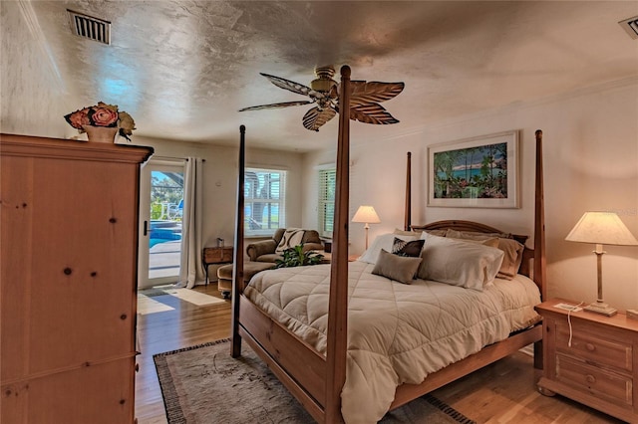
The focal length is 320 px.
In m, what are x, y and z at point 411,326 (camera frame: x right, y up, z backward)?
(0.55, -0.68, -1.89)

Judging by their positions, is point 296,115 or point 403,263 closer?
point 403,263

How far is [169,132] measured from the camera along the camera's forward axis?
467 centimetres

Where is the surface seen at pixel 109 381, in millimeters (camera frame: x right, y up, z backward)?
(-698, -565, -1061)

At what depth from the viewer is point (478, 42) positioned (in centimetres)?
198

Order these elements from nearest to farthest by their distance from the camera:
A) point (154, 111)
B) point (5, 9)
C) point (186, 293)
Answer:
point (5, 9) → point (154, 111) → point (186, 293)

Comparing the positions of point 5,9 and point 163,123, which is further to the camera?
point 163,123

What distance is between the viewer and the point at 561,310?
2371 millimetres

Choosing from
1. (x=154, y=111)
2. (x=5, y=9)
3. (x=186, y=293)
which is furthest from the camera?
(x=186, y=293)

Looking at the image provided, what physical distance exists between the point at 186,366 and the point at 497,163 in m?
3.55

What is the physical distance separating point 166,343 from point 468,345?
2700 millimetres

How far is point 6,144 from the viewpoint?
910 millimetres

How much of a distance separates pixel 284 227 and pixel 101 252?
5493mm

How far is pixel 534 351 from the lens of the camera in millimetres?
2816

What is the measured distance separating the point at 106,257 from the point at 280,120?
3.18 metres

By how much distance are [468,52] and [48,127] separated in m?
3.02

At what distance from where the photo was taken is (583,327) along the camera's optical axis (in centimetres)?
223

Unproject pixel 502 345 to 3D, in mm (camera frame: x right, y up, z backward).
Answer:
(1405, -1024, -2436)

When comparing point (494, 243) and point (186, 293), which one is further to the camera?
point (186, 293)

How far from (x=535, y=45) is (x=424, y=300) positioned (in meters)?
1.79

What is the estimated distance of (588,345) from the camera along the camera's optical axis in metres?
2.21

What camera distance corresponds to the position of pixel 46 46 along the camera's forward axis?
2.09m

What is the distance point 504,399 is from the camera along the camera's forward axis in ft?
7.52
